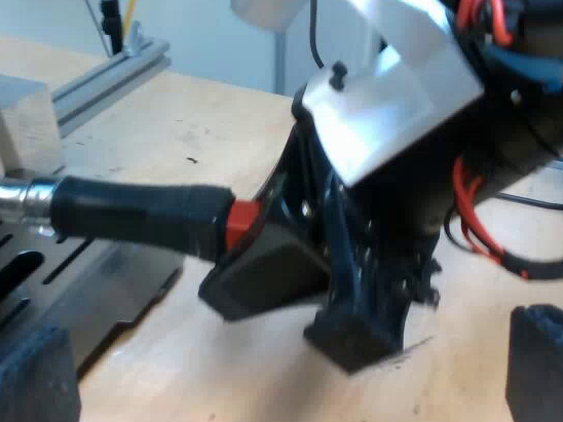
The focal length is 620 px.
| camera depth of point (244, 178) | 0.552 m |
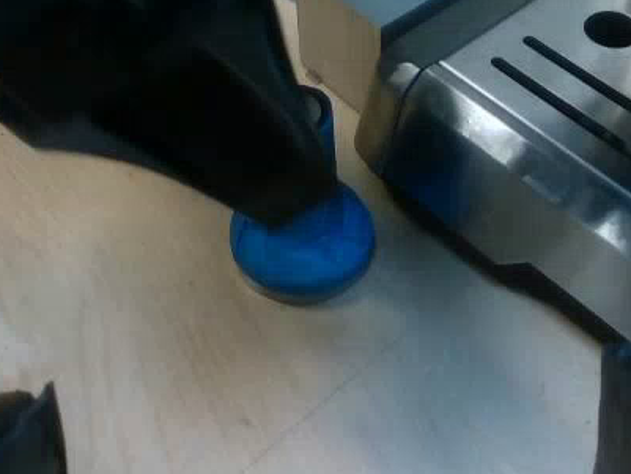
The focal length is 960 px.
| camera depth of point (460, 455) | 0.298 m |
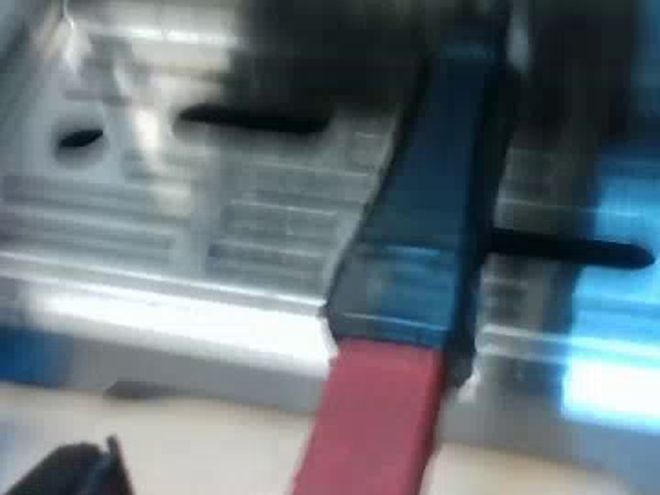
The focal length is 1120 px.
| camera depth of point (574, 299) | 0.311 m |
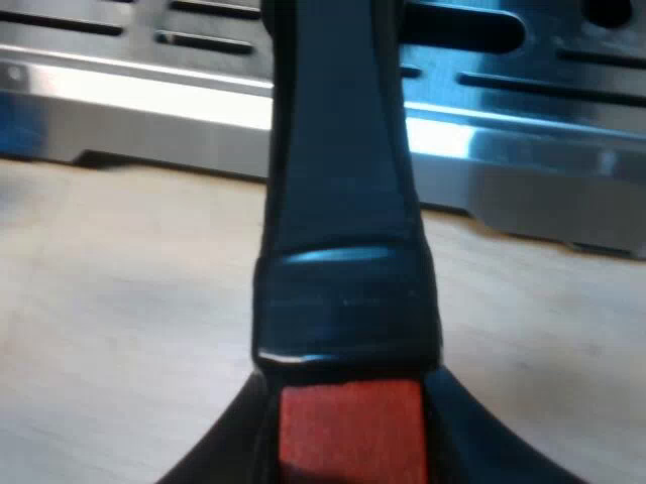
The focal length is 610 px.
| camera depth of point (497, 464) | 0.071 m |
